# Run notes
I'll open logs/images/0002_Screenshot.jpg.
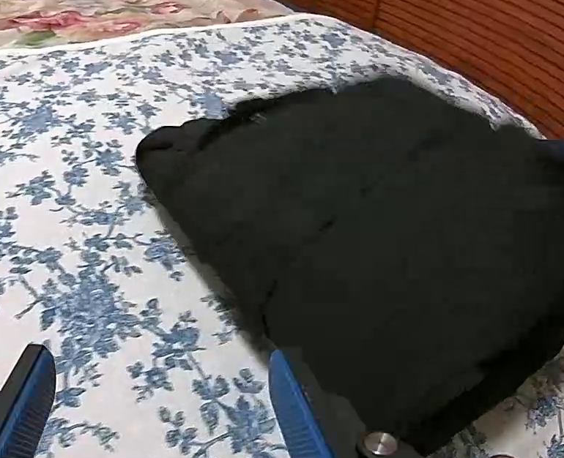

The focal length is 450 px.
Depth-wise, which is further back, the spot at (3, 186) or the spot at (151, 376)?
spot at (3, 186)
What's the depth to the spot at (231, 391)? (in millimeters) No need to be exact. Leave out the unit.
247
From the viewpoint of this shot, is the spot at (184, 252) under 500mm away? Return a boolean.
True
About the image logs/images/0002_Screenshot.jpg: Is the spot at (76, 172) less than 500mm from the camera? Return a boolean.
True
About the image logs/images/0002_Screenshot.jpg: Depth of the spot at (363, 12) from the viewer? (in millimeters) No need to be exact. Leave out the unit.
1190
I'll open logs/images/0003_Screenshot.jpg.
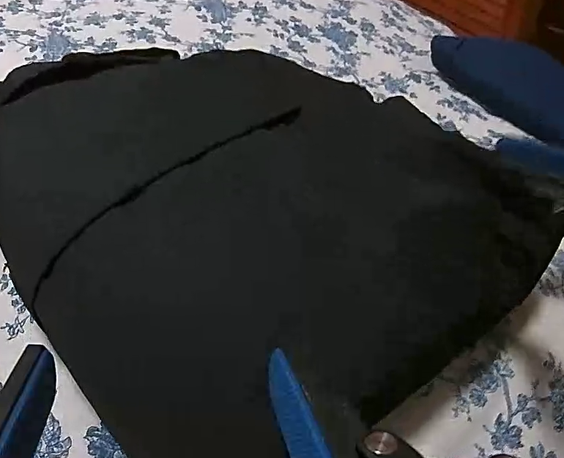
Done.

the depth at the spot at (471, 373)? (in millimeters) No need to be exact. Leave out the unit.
221
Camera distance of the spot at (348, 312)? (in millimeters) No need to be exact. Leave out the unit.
161
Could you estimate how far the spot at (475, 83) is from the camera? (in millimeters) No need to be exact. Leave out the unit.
470
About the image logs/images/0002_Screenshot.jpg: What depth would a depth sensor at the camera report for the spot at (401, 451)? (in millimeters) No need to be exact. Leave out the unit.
78
